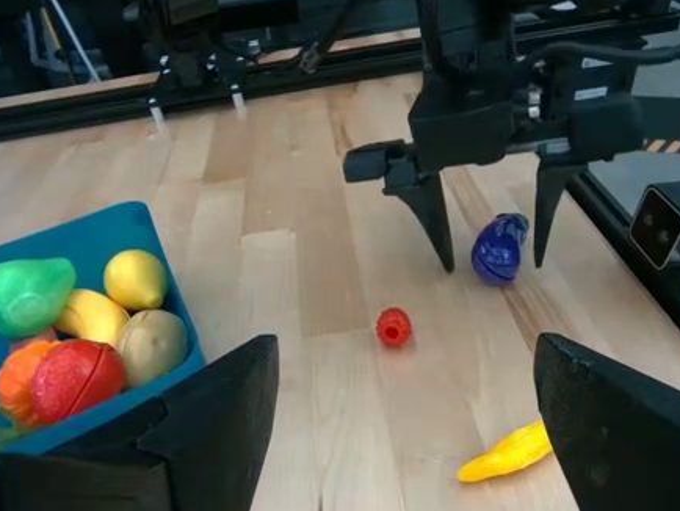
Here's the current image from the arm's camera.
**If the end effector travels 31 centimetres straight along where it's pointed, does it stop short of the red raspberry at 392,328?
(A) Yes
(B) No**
(B)

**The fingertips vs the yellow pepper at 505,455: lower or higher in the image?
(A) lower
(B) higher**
(B)

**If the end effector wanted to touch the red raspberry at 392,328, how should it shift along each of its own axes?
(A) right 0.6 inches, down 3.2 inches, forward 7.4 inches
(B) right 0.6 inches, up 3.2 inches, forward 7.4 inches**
(A)

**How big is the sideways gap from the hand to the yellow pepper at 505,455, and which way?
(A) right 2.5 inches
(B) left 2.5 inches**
(A)

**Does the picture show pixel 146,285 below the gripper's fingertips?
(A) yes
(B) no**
(B)

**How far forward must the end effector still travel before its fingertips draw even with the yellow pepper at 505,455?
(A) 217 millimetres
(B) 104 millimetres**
(B)

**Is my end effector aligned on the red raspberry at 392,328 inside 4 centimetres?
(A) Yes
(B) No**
(B)

